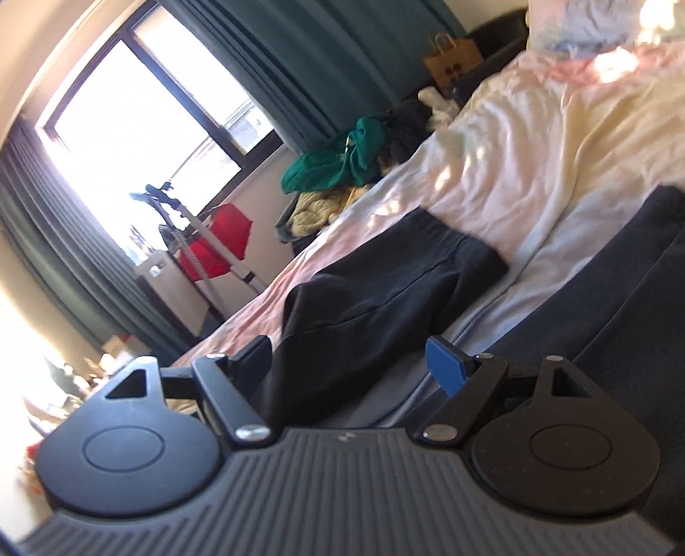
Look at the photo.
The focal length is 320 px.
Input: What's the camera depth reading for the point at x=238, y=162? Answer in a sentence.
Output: From the lens, the point at x=238, y=162 is about 5.5 feet away.
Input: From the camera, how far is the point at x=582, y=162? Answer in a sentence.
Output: The range from the camera to the point at x=582, y=162 is 0.9 feet.
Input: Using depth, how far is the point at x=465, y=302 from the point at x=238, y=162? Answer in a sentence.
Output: The actual distance between the point at x=465, y=302 and the point at x=238, y=162 is close to 5.6 feet.
